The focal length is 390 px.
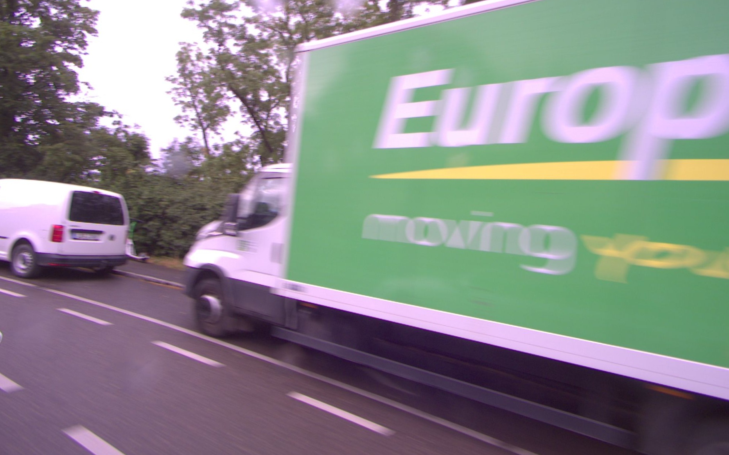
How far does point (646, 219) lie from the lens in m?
2.37

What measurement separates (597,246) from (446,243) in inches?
39.9

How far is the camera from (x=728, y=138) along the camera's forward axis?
220 cm

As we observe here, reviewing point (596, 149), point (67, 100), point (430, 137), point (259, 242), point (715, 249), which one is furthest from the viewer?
point (67, 100)

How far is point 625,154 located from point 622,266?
26.6 inches

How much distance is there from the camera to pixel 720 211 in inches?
86.4

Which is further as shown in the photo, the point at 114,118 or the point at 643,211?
the point at 114,118

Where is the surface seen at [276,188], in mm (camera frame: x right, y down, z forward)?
(-880, -372, 3860)

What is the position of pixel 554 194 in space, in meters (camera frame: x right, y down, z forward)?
(1.30, -0.22, 2.66)

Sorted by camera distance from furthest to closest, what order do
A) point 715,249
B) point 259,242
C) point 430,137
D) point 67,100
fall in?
1. point 67,100
2. point 259,242
3. point 430,137
4. point 715,249

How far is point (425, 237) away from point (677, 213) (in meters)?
1.60

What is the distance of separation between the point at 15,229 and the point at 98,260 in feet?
4.63

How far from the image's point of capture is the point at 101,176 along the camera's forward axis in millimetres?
12625

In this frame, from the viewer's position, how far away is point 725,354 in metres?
2.10

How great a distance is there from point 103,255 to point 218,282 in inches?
174

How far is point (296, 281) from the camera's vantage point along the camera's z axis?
3.80 metres

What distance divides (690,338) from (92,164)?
1601 centimetres

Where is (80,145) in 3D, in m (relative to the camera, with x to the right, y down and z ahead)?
(-9.70, -2.70, 13.23)

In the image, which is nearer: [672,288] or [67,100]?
[672,288]

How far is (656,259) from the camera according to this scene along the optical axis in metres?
2.33

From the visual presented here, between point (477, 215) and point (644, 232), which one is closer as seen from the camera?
point (644, 232)

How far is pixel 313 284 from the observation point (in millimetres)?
3681

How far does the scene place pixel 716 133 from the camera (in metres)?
2.23
